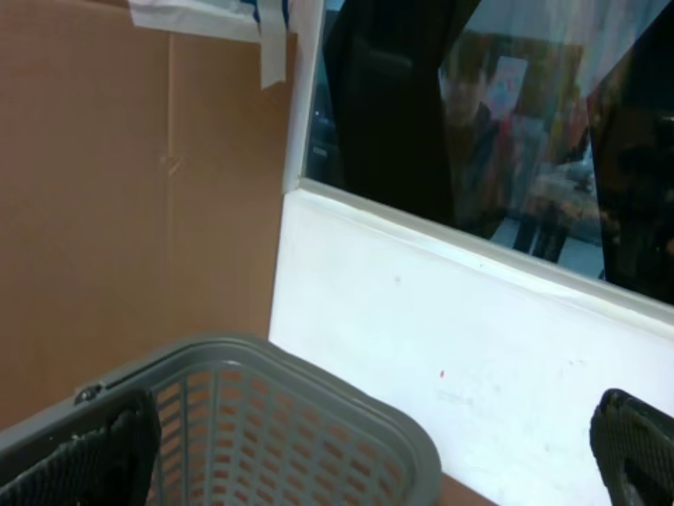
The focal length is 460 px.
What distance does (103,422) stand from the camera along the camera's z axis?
8.7 centimetres

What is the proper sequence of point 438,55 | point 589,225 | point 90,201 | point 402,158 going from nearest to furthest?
point 90,201 → point 589,225 → point 438,55 → point 402,158

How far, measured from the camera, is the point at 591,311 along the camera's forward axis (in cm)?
55.5

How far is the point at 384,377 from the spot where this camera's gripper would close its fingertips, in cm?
69.6

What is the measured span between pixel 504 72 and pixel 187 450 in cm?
61.3

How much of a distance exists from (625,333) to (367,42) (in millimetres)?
553

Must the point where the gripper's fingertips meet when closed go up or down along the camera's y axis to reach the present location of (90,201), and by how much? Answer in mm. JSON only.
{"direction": "up", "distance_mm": 91}

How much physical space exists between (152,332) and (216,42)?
403 mm

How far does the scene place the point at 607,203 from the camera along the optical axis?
0.552 metres

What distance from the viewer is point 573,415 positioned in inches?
23.22

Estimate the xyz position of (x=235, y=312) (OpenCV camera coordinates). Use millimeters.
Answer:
(-173, 102, 798)

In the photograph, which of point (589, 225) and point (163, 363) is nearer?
point (163, 363)

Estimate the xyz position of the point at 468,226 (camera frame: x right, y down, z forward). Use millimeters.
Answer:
(197, -39, 670)

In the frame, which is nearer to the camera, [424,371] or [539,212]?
[539,212]

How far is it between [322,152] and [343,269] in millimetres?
206

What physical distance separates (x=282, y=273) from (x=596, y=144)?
549 mm

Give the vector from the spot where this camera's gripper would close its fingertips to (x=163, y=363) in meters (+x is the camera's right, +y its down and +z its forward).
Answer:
(-0.180, 0.077, 0.376)

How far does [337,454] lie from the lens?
466 mm

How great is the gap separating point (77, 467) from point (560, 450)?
2.236 feet

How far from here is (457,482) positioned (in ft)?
2.340

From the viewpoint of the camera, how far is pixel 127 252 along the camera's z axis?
0.591 m

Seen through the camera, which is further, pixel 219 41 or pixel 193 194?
pixel 193 194

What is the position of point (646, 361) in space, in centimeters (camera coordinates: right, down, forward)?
(37.9, 13.3, 52.6)

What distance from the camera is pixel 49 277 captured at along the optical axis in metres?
0.525

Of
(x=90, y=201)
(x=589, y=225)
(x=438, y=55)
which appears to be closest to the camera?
(x=90, y=201)

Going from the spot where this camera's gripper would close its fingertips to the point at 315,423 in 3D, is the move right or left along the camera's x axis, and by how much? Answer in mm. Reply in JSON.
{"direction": "left", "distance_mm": 28}

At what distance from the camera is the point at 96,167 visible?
52.3 cm
